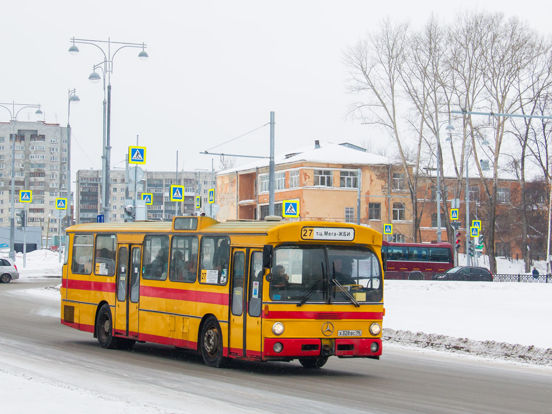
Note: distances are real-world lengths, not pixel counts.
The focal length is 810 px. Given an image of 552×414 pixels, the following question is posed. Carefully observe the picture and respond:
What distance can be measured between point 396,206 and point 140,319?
62453 mm

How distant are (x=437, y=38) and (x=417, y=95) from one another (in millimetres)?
4056

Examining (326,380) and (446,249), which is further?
(446,249)

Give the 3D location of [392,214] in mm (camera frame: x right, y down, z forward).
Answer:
(10783, 730, 74987)

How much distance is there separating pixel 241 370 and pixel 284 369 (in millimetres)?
763

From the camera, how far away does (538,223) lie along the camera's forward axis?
7830 cm

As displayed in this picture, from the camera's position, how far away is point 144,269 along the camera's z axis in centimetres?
1465

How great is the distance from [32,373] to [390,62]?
47.8 m

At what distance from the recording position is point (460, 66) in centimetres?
5324

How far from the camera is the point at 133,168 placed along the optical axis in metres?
28.6

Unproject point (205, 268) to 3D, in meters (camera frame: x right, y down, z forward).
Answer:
(-1.14, 0.99, 12.98)

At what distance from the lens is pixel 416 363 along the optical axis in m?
14.0

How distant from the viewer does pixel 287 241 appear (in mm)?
11704

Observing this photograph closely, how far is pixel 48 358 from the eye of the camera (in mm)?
13272

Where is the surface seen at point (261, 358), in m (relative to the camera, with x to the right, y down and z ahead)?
(-0.20, 2.15, 11.48)

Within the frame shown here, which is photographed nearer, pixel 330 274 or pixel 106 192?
pixel 330 274

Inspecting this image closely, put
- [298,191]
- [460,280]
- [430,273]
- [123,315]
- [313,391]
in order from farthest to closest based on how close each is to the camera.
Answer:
[298,191], [430,273], [460,280], [123,315], [313,391]

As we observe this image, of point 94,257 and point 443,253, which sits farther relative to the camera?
point 443,253

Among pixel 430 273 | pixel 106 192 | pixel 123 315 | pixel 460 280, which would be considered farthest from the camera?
pixel 430 273

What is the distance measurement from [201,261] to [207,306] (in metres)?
0.80

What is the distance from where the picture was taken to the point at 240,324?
1195 cm

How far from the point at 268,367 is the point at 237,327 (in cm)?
128

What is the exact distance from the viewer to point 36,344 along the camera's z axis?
51.1 feet
